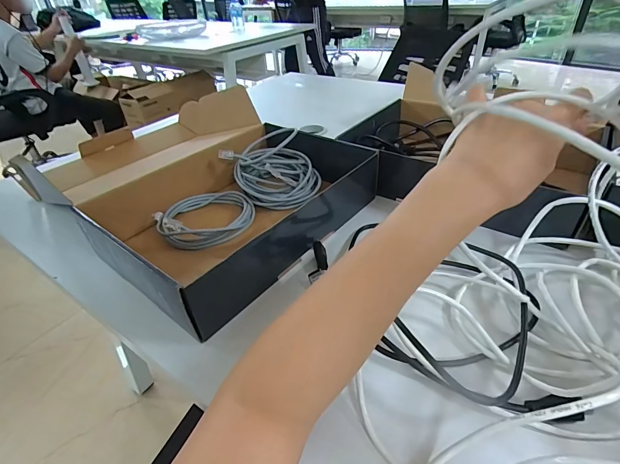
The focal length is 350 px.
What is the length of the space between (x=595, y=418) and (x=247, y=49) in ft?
7.666

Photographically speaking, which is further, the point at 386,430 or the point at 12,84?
the point at 12,84

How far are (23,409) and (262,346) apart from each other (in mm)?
1392

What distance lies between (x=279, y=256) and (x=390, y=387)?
21.7 cm

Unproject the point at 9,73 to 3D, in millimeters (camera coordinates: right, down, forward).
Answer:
(-1849, -978, 2135)

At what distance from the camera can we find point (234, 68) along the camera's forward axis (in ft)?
6.917

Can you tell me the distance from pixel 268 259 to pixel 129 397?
0.969 m

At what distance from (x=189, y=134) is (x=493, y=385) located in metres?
0.748

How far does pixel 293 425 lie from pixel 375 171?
1.258 ft

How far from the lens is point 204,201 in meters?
0.539

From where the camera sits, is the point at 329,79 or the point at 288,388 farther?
the point at 329,79

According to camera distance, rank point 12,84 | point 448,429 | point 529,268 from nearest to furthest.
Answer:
point 448,429
point 529,268
point 12,84

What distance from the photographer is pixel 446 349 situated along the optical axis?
324 mm

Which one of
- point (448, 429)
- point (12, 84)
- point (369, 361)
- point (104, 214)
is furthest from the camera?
point (12, 84)

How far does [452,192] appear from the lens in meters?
0.227

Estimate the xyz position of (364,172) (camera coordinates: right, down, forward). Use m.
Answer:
(0.083, -0.090, 0.525)

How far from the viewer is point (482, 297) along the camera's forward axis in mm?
373

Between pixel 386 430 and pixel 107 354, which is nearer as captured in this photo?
pixel 386 430

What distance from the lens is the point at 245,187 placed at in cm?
52.6

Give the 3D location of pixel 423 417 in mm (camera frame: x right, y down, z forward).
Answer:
(91, 149, 278)

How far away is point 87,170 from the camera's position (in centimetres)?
66.7

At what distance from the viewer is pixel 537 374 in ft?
0.965

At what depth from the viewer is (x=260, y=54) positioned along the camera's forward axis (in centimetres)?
232.8
